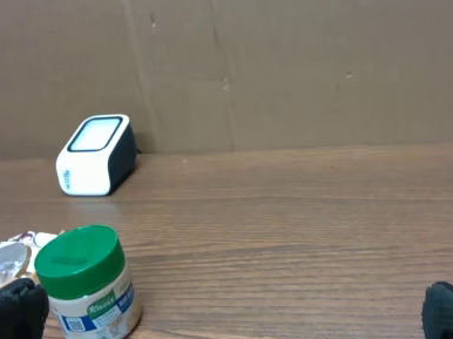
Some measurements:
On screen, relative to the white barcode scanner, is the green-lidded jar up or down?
down

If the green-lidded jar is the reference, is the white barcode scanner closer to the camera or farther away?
farther

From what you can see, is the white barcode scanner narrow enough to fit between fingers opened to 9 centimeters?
nope

